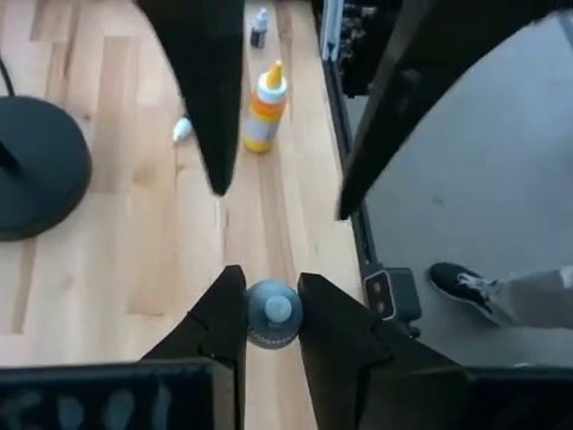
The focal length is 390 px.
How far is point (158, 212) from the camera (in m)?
0.394
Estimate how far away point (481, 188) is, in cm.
151.9
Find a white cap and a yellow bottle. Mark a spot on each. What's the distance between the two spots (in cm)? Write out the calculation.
White cap: at (278, 308), depth: about 9.0 cm
Yellow bottle: at (267, 99), depth: about 35.9 cm
Gap in the image plane: about 13.2 cm
Depth gap = 35.9 - 9.0 = 26.9 cm
Distance = sqrt(gap in the image plane^2 + depth gap^2) = sqrt(13.2^2 + 26.9^2) = 30.0 cm
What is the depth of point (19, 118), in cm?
38.5
